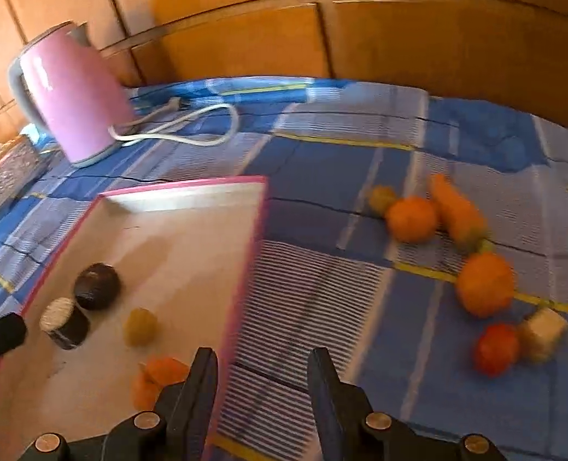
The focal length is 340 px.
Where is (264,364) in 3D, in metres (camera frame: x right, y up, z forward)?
(-0.011, -0.079, 0.188)

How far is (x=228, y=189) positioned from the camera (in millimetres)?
293

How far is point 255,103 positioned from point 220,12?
0.557ft

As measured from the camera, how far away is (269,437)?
0.153m

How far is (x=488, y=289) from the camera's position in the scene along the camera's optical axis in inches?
6.76

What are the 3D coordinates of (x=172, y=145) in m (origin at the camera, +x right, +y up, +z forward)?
(-0.152, 0.121, 0.439)

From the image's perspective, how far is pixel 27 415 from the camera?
0.551ft

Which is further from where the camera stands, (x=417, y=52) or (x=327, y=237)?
(x=417, y=52)

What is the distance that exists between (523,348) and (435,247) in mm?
104

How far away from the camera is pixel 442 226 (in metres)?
0.247

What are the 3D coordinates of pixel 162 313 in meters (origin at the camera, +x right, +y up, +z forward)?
(-0.087, -0.059, 0.226)

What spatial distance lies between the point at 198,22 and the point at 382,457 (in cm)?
59.3

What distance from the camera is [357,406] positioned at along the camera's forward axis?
7.9 centimetres

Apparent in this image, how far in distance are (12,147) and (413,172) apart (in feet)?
2.192

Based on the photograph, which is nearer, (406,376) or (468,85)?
(406,376)

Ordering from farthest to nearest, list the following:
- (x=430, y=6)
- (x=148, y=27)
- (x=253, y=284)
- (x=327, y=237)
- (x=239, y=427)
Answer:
(x=148, y=27), (x=430, y=6), (x=327, y=237), (x=253, y=284), (x=239, y=427)

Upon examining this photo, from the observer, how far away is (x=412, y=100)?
0.371 m

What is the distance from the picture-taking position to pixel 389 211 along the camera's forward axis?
0.244 meters

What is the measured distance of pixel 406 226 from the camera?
0.232 metres

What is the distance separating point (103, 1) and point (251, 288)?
2.088 feet

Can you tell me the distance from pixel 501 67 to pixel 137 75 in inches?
24.88

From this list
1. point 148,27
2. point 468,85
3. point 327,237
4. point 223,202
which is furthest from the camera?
point 148,27

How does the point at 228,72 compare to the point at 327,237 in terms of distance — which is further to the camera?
the point at 228,72
